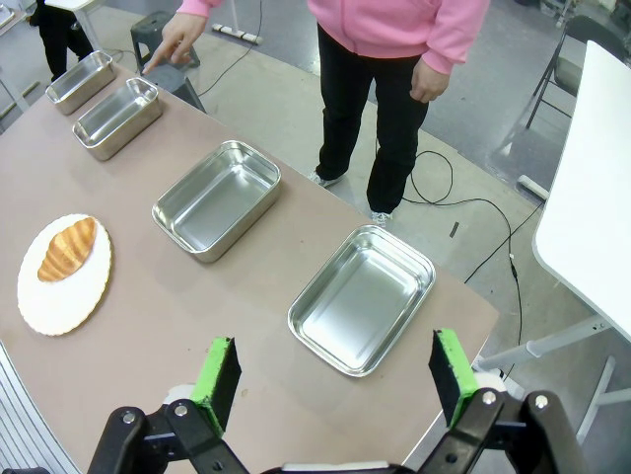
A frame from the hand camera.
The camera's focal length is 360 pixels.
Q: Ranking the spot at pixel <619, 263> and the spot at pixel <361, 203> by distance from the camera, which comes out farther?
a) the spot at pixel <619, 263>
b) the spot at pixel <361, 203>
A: b) the spot at pixel <361, 203>
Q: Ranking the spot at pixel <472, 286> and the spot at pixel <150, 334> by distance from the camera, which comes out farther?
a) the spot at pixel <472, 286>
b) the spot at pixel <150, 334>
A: a) the spot at pixel <472, 286>
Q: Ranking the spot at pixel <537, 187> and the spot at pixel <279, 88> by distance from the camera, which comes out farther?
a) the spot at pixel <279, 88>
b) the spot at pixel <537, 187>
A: a) the spot at pixel <279, 88>
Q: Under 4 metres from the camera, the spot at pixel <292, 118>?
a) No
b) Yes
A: b) Yes
